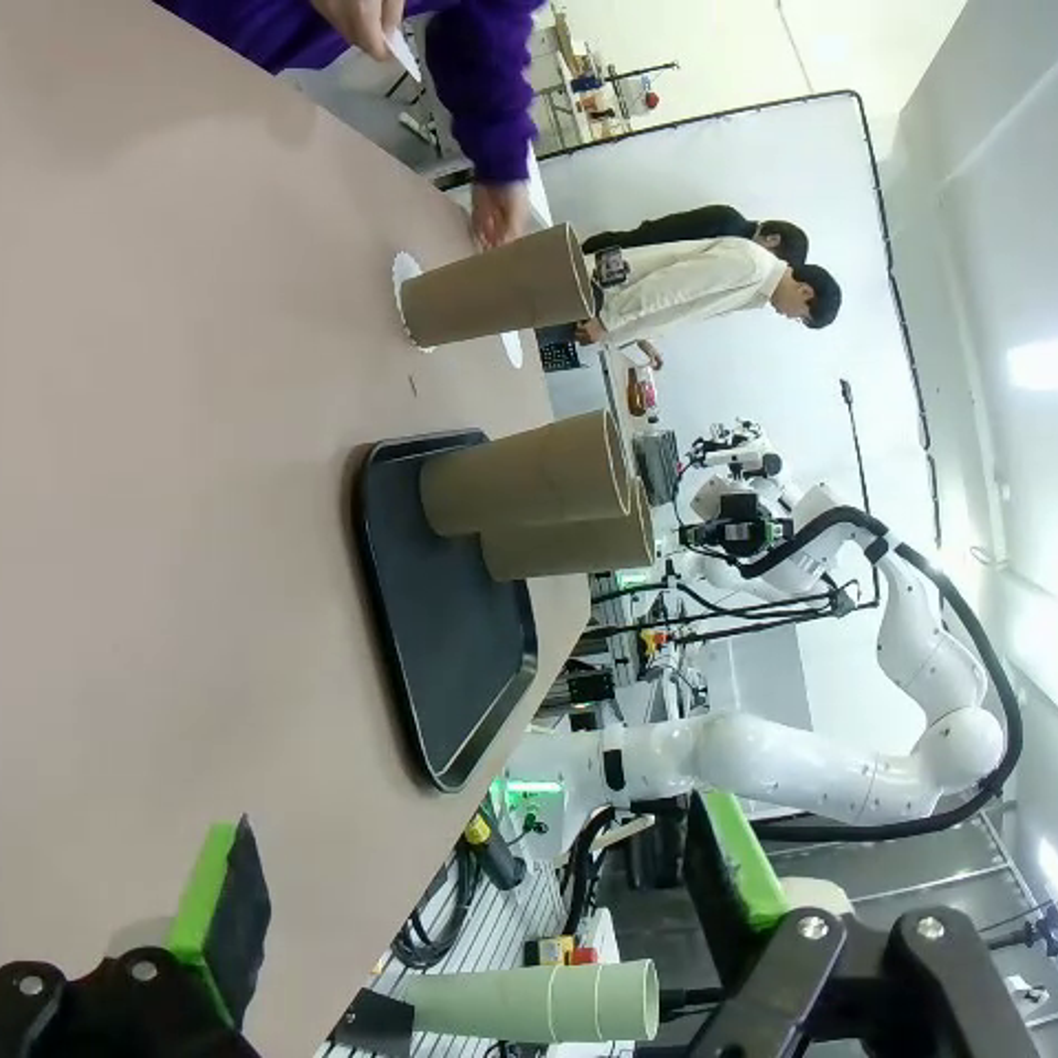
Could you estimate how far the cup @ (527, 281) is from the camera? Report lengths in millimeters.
634 millimeters
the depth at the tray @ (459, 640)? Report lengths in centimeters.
66.2 centimeters
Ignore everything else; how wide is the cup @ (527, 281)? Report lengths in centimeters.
6.9 centimeters
